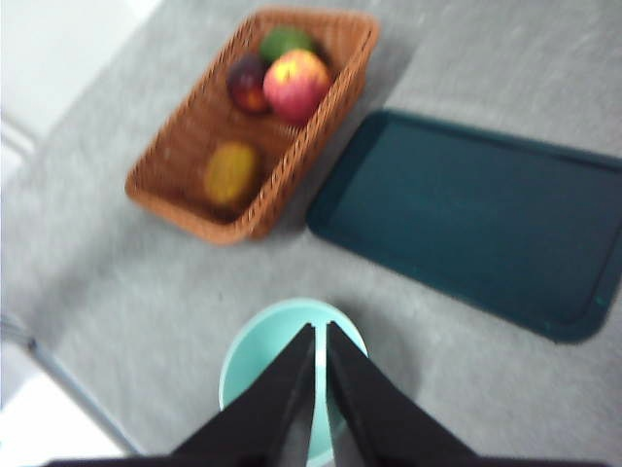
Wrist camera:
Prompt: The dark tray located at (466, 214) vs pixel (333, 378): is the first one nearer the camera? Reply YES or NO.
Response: NO.

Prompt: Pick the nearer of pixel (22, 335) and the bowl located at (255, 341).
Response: The bowl located at (255, 341).

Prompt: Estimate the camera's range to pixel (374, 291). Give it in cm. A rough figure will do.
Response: 39 centimeters.

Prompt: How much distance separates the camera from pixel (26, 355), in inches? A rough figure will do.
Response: 20 inches.

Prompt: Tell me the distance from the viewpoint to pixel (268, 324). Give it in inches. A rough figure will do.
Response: 14 inches.

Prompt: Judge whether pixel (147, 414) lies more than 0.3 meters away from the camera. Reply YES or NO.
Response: YES.

